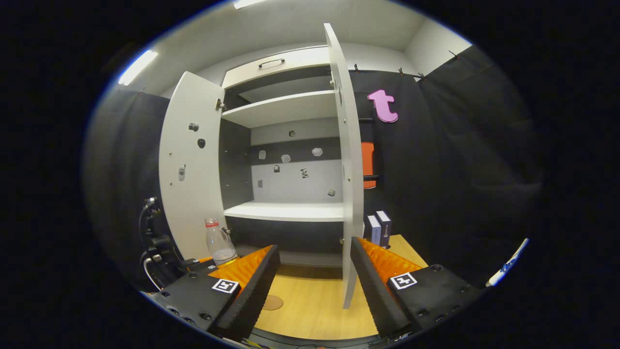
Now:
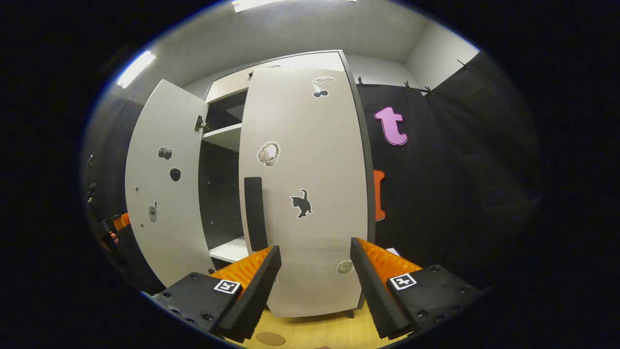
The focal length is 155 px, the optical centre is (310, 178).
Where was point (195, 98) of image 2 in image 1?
[213, 85]
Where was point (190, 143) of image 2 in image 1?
[212, 119]
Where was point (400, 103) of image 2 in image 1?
[393, 87]
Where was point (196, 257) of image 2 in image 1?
[213, 215]
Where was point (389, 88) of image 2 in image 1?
[383, 74]
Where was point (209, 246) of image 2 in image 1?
[224, 206]
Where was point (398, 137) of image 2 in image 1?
[389, 115]
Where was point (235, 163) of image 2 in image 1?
[247, 137]
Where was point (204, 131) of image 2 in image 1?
[223, 110]
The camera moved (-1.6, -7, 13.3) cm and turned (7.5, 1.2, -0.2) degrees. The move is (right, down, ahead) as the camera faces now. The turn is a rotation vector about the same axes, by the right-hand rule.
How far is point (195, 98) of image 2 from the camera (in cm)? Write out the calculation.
In image 1: (213, 85)
Lens distortion: too large to triangulate
Estimated depth ≈ 35.6 cm
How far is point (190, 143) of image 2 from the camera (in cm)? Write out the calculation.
In image 1: (212, 119)
Lens distortion: too large to triangulate
Estimated depth ≈ 37.7 cm
